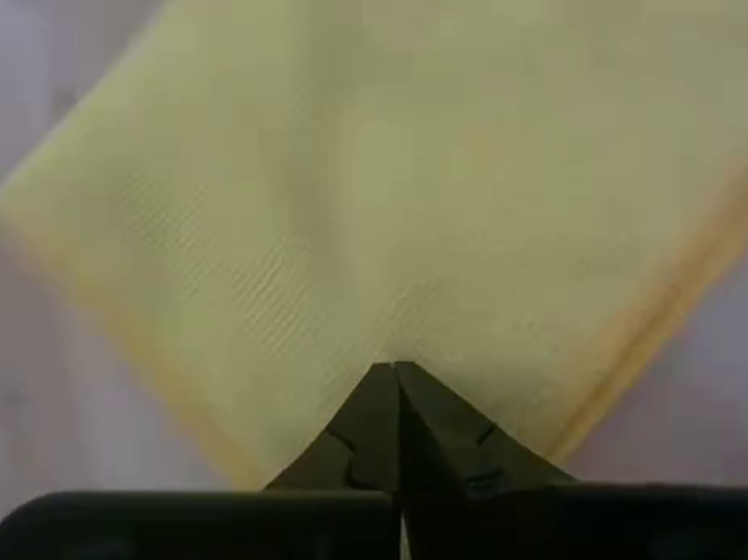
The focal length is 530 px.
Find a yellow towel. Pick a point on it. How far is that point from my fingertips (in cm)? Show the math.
Where the fingertips would meet: pixel (388, 382), depth ≈ 10.9 cm
Yellow towel: pixel (456, 184), depth ≈ 11.3 cm
Ahead = object depth - fingertip depth = 11.3 - 10.9 = 0.4 cm
Right of the fingertips ≈ 1.5 cm
Down from the fingertips ≈ -4.2 cm
Distance = √(ahead² + right² + down²) = √(0.4² + 1.5² + (-4.2)²) = 4.5 cm
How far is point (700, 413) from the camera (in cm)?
9.2
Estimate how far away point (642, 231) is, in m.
0.100
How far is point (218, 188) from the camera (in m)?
0.133
